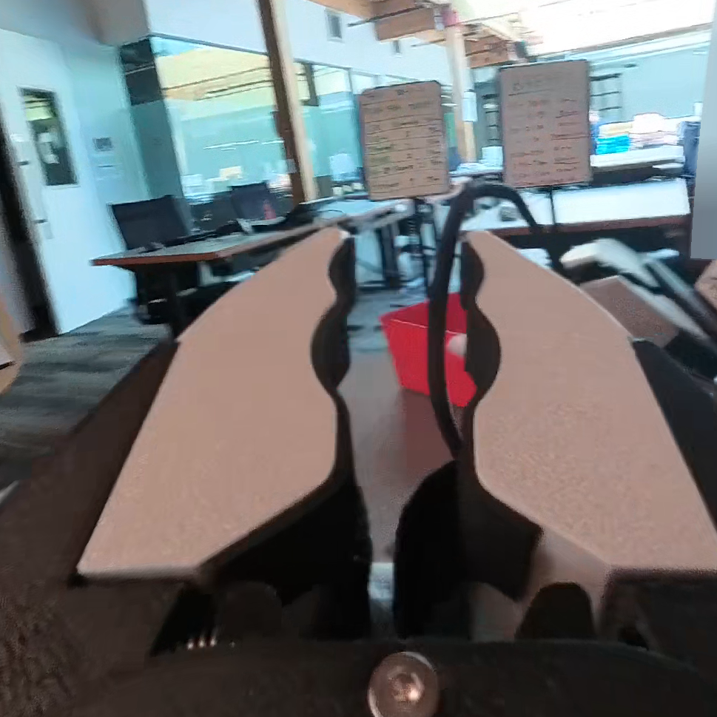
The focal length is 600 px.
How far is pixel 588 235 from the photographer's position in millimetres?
1773

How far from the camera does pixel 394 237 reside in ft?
15.363

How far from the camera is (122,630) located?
64mm

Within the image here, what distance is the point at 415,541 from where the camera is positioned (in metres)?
0.165

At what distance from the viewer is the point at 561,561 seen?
0.067 m

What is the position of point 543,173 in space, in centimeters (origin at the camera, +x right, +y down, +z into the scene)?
(51.7, -51.4, 155.0)

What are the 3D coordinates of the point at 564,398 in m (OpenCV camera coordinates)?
(0.029, 0.005, 0.082)

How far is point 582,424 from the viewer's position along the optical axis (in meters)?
0.078

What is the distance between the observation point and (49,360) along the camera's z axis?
168.58 inches

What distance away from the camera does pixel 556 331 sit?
0.304 feet

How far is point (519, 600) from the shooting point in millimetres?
84
